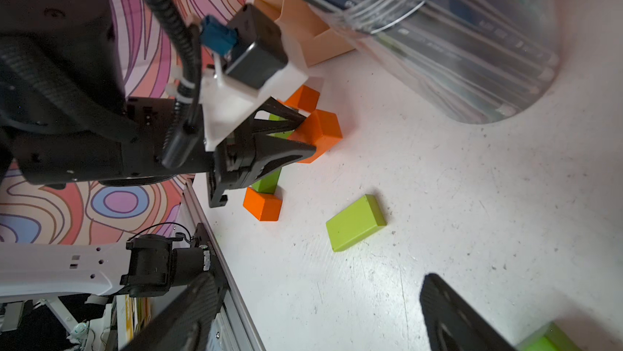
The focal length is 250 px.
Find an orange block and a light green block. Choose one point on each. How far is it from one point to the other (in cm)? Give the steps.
Orange block: at (319, 132), depth: about 24.8 cm
Light green block: at (355, 224), depth: about 23.6 cm
Offset across the image: about 9.0 cm
Depth offset = 24.8 - 23.6 = 1.2 cm
Distance = sqrt(offset across the image^2 + depth offset^2) = sqrt(9.0^2 + 1.2^2) = 9.1 cm
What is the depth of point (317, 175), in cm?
31.1
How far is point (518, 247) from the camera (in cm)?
15.8
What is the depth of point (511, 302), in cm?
15.5
